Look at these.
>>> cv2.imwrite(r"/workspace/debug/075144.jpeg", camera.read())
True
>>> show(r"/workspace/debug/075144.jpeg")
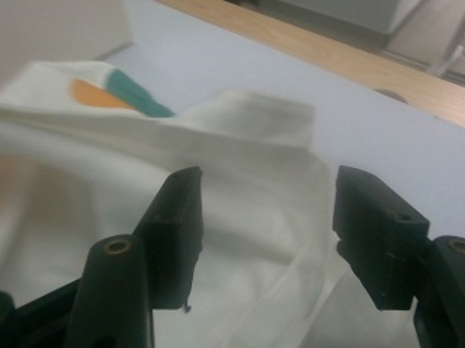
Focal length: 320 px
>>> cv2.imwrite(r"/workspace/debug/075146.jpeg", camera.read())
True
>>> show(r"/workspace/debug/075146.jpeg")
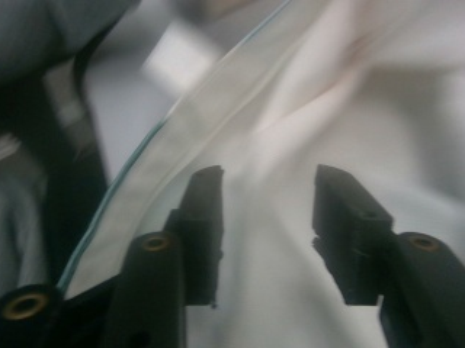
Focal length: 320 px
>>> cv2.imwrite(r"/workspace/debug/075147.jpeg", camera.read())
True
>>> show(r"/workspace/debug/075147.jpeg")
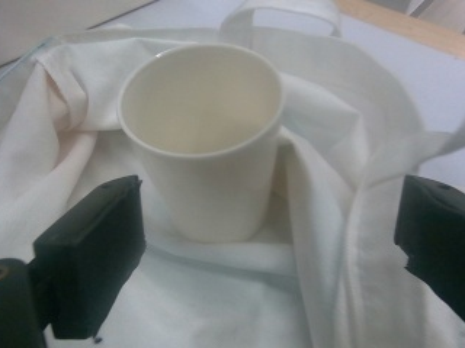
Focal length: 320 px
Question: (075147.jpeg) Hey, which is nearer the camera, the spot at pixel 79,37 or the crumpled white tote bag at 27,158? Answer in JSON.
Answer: {"value": "crumpled white tote bag at 27,158"}

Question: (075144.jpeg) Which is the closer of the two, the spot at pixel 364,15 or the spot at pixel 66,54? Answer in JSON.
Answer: {"value": "spot at pixel 66,54"}

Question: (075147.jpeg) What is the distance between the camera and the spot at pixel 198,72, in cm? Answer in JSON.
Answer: {"value_cm": 16.2}

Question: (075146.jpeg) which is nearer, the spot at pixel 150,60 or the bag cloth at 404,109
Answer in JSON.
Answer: {"value": "bag cloth at 404,109"}

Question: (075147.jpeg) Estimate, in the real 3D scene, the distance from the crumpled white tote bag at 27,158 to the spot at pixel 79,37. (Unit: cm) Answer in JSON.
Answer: {"value_cm": 9.0}

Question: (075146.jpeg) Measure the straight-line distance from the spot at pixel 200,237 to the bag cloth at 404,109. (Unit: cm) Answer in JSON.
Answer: {"value_cm": 17.1}

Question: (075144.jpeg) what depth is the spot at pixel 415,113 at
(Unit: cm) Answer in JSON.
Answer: {"value_cm": 30.0}

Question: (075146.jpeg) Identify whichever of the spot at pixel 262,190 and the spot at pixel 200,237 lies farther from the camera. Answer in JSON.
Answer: {"value": "spot at pixel 262,190"}

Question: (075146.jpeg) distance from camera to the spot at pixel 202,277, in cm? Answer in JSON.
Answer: {"value_cm": 7.9}

